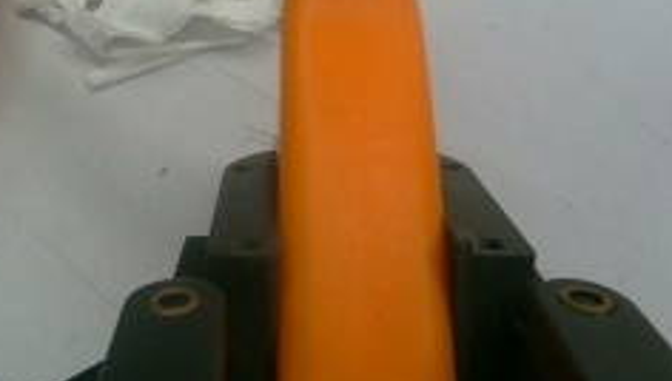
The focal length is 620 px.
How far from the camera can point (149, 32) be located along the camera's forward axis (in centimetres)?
22.3

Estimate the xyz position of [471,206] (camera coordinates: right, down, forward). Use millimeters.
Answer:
(19, 2, 91)

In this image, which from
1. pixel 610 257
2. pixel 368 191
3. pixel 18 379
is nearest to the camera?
pixel 368 191

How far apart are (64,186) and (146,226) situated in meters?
0.035

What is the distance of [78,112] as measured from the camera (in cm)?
22.3

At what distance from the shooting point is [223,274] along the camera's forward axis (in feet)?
0.252

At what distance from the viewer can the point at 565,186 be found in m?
0.215

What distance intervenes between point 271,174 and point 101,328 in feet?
0.369

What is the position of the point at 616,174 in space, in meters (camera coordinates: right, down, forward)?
(0.095, -0.006, 0.218)

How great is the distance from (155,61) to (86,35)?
28mm

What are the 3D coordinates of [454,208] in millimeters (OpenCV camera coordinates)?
(16, 3, 89)

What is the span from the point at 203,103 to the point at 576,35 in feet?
0.486

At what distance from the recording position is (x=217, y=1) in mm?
238

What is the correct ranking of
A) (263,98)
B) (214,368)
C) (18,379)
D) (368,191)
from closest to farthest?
(214,368) → (368,191) → (18,379) → (263,98)

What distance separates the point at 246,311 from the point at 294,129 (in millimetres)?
30

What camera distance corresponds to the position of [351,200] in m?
0.088

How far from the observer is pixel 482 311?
8.0 centimetres

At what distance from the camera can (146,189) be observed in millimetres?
208

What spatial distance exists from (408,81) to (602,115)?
0.157 metres

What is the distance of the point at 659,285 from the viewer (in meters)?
0.198

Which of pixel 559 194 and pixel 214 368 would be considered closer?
pixel 214 368

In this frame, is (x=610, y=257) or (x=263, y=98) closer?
(x=610, y=257)
